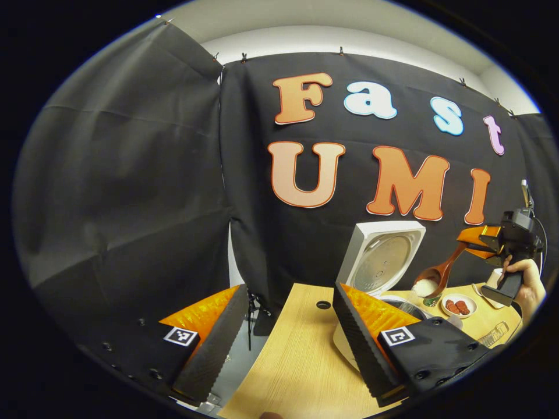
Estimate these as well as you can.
Query: camera to the spot at pixel column 275, row 316 distance pls
In inches, please. No need to be exact.
Result: Approx. 41 in
Query: Camera distance of the white rice cooker at pixel column 381, row 262? In inches, please. No need to be exact.
Result: Approx. 15 in
Query: Give me the depth of the wooden spoon at pixel column 436, row 276. In inches, please. No need to be exact.
Result: Approx. 10 in
Query: What distance separates the wooden spoon at pixel column 436, row 276 from the white rice cooker at pixel column 381, row 262? In inches, please. No need to be exact.
Result: Approx. 6 in
Query: What's the range from the camera to the spot at pixel column 346, row 171? In inches, please. No need to be exact.
Result: Approx. 27 in
Query: Which is closer to where the photo was taken from, the spot at pixel column 232, row 329 or the spot at pixel column 351, row 228?
Result: The spot at pixel column 232, row 329
Query: Find the real distance, not the image one, between the spot at pixel column 275, row 316 and the spot at pixel column 183, row 168. In inches, please. No need to be exact.
Result: Approx. 44 in
Query: The spot at pixel column 183, row 168 or the spot at pixel column 149, row 116: which one is nearer the camera?
Result: The spot at pixel column 149, row 116
